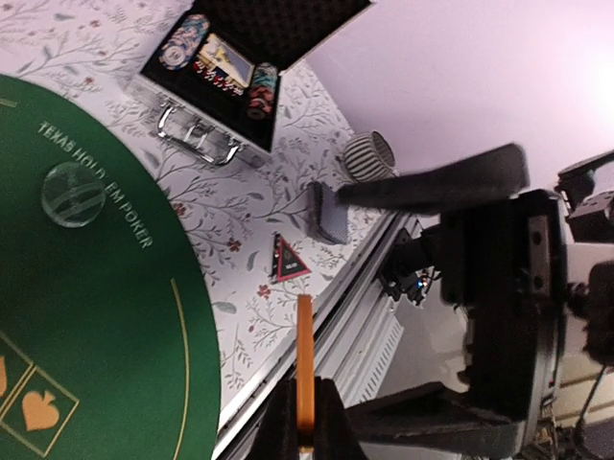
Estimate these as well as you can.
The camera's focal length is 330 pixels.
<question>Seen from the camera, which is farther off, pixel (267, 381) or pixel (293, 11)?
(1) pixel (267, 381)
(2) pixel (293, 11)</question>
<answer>(2)</answer>
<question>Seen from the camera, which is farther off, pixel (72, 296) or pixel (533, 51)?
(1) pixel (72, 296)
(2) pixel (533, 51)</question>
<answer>(2)</answer>
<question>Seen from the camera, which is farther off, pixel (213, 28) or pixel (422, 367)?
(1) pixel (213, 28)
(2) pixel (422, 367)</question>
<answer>(2)</answer>
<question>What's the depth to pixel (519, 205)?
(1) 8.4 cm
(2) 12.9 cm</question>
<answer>(2)</answer>
